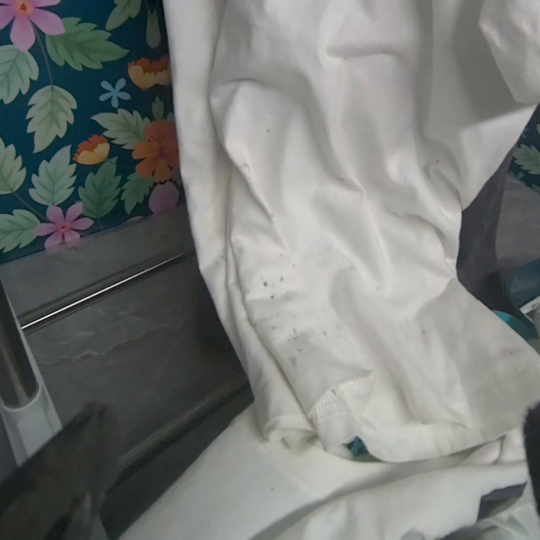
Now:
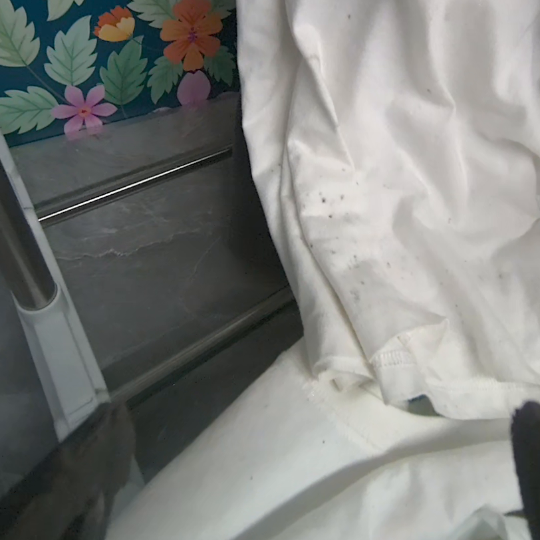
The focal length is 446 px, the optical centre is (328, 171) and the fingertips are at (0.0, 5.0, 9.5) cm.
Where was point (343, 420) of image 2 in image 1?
[290, 470]
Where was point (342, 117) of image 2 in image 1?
[275, 209]
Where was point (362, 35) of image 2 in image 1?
[281, 143]
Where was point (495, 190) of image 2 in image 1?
[410, 257]
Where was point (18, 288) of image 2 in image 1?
[4, 388]
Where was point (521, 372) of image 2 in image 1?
[441, 412]
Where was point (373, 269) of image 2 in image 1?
[310, 338]
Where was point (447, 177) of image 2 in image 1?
[369, 250]
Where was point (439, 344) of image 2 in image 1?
[370, 396]
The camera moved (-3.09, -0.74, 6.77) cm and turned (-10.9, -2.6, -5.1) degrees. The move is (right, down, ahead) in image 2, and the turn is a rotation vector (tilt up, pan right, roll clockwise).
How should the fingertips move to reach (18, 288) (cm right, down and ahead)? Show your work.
Match in image 1: (4, 388)
Lens distortion: small, but non-square pixels can throw off triangulation
Depth by eye ≈ 26.3 cm
Right of the camera ≈ -18.2 cm
Down from the camera ≈ 6.5 cm
From the fingertips = (right, down, depth) - fingertips = (-18.2, 6.5, 26.3) - (0.0, 5.0, 9.5) = (-18.2, 1.5, 16.8) cm
Would closing now pinch that exact spot? no
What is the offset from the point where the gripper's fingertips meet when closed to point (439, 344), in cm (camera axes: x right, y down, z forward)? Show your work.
Match in image 1: (370, 396)
Lens distortion: small
Without the rotation = (370, 396) rotated by (10.9, 2.6, 5.1) degrees = (372, 302)
Disparity in x = 372 - 439 = -67 px
Pixels from centre = 372 - 328 = 44 px
Depth = (focal length * move right - pixels from centre * move ahead) / disparity = (446 * (-3.09) - 44 * 6.77) / (-67) = (-1378.14 - 297.88) / (-67) = -1676.02 / (-67) = 25.0 cm
Right of the camera ≈ 6.3 cm
Down from the camera ≈ 9.1 cm
From the fingertips = (right, down, depth) - fingertips = (6.3, 9.1, 25.0) - (0.0, 5.0, 9.5) = (6.3, 4.1, 15.5) cm
Would closing now pinch that exact spot? no
